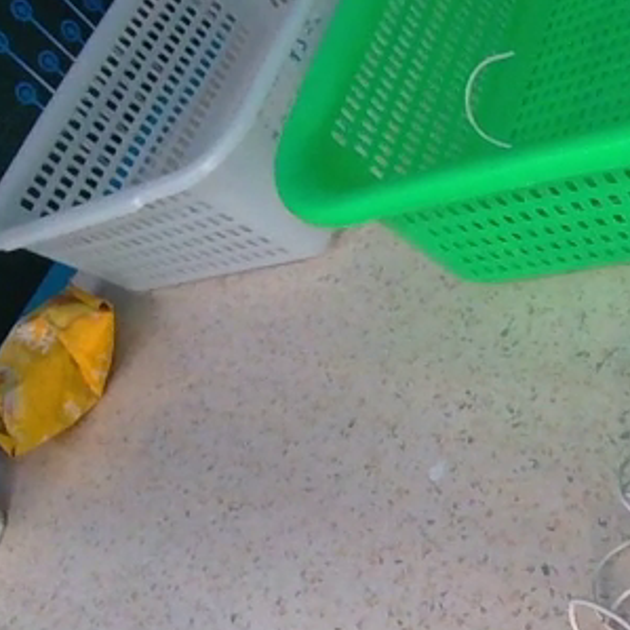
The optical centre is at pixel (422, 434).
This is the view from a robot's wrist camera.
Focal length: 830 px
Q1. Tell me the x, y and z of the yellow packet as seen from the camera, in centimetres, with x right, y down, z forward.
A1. (-24.1, -3.8, 51.8)

